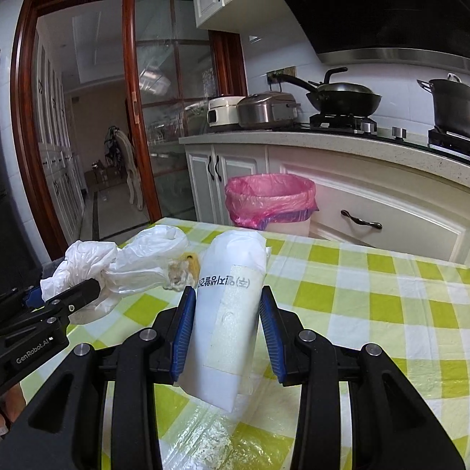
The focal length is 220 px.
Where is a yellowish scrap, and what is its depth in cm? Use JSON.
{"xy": [185, 269], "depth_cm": 33.5}
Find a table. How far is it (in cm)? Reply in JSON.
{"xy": [387, 307], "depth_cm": 25.0}
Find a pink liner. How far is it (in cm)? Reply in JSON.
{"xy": [269, 199], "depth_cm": 48.0}
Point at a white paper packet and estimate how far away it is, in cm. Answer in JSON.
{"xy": [228, 289], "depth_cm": 10.8}
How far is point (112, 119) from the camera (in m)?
4.41
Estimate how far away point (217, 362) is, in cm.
9.1
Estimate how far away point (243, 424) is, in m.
0.16
